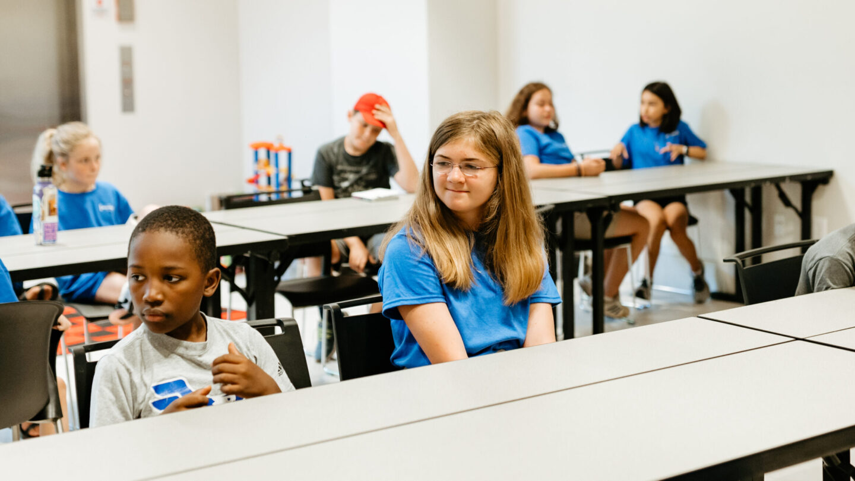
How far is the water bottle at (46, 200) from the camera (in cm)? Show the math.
Endpoints: (45, 164), (45, 245)
Real size ≈ 26.3 cm
Apparent size = 245 − 164 = 81 px
Focal length ≈ 820 px
Depth = focal length × real size / apparent size = 820 × 26.3 / 81 = 266.2 cm
